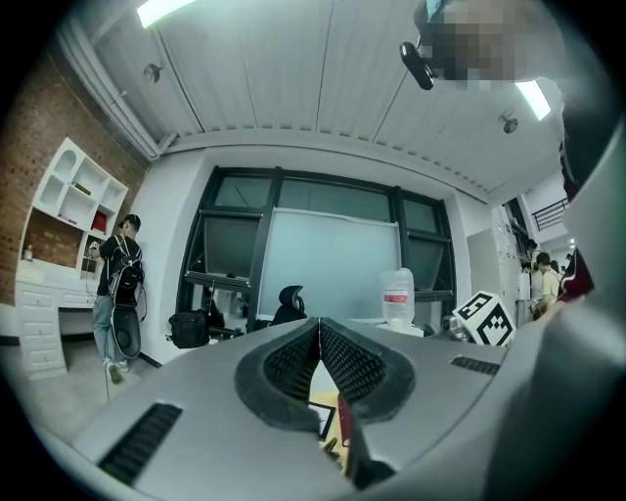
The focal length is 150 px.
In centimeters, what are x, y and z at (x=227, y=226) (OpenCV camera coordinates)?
(-106.6, -26.4, 163.6)

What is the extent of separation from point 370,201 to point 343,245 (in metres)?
0.827

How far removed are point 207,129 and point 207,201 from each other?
0.980m

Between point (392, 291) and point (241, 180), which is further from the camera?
point (241, 180)

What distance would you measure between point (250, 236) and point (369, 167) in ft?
5.509

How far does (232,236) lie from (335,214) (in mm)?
1290

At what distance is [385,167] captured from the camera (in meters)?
1.621

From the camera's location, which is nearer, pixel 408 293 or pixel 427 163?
pixel 408 293

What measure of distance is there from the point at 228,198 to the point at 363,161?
5.943ft

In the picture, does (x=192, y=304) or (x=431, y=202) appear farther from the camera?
(x=431, y=202)

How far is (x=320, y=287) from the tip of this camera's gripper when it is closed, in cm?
148.6

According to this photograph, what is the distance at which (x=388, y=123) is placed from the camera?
1.270 m

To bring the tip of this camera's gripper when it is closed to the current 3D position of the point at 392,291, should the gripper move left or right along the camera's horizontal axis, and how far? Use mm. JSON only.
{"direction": "right", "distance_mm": 610}

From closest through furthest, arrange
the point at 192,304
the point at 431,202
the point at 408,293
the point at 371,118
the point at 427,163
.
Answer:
the point at 408,293 → the point at 371,118 → the point at 192,304 → the point at 427,163 → the point at 431,202

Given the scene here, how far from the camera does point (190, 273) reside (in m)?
1.352

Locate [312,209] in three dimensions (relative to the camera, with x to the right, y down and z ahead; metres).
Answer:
(-0.032, -0.488, 1.842)

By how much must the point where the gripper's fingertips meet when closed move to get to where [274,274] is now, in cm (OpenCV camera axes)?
(-44.1, 22.7, 141.7)

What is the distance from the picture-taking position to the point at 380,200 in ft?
6.569

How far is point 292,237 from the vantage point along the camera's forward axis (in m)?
1.651

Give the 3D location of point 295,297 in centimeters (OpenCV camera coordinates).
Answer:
(-13.6, 35.5, 101.4)

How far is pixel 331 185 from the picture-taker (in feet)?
6.419

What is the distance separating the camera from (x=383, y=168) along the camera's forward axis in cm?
163.8

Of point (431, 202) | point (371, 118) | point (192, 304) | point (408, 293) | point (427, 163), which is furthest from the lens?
point (431, 202)

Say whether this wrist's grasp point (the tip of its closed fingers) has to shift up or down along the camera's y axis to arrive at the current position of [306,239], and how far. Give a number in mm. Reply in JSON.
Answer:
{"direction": "up", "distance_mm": 155}

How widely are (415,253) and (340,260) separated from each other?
3.710 feet

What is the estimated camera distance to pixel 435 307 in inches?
74.97

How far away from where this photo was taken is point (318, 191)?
1.917m
